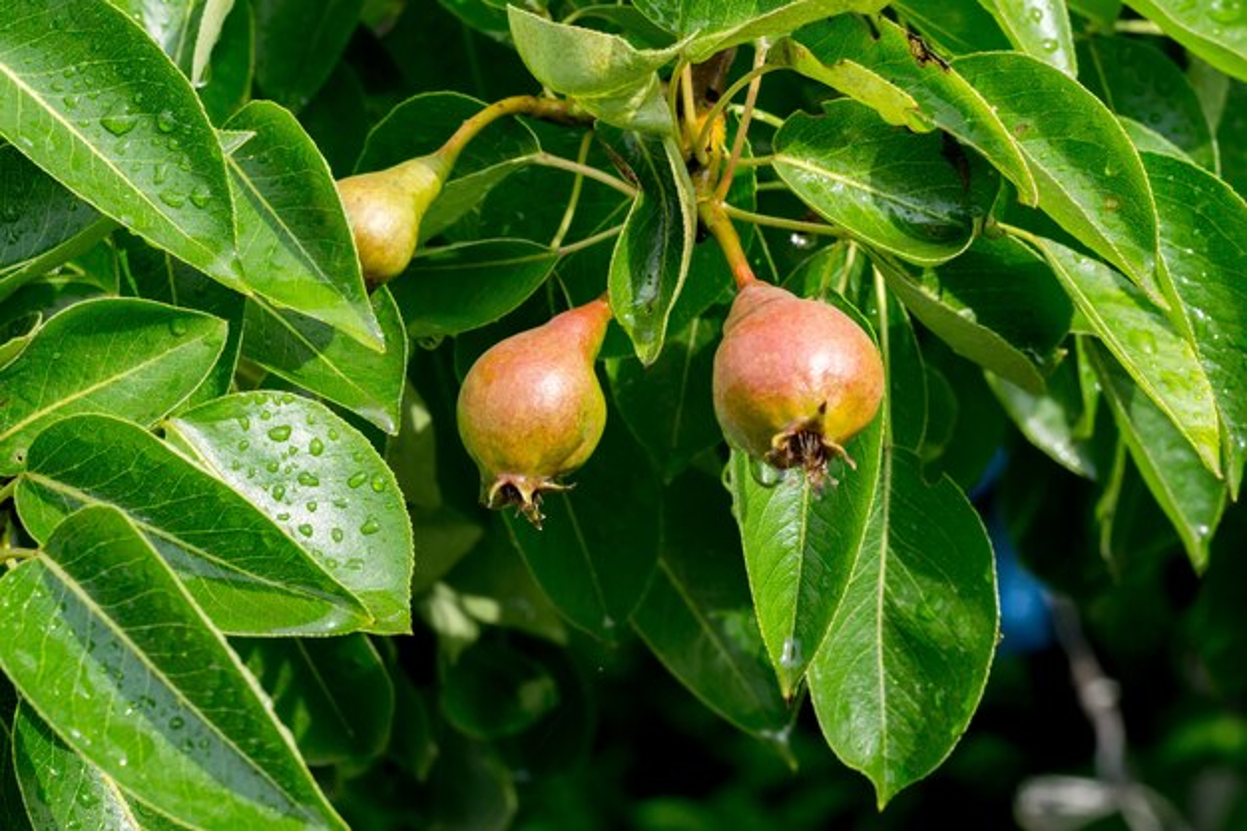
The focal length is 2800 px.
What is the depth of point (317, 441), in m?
0.48
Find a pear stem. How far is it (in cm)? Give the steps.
Position in the image: (508, 110)
Edges: (433, 154), (572, 102)
Apparent size = sqrt((572 - 433)**2 + (154 - 102)**2) = 148 px
Real size ~ 2.8 cm
Depth = focal length * real size / apparent size = 2800 * 2.8 / 148 = 53.0 cm
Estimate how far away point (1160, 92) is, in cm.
60.0
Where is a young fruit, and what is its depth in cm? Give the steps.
Position in the image: (534, 407)
Edges: (495, 507), (586, 303)
Apparent size = sqrt((586 - 495)**2 + (507 - 303)**2) = 223 px
Real size ~ 3.8 cm
Depth = focal length * real size / apparent size = 2800 * 3.8 / 223 = 47.7 cm
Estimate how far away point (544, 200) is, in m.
0.56
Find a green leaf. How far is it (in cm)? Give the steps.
Position in the image: (905, 628)
Edges: (881, 804), (917, 457)
Apparent size = sqrt((917 - 881)**2 + (804 - 457)**2) = 349 px
Real size ~ 6.7 cm
Depth = focal length * real size / apparent size = 2800 * 6.7 / 349 = 53.8 cm
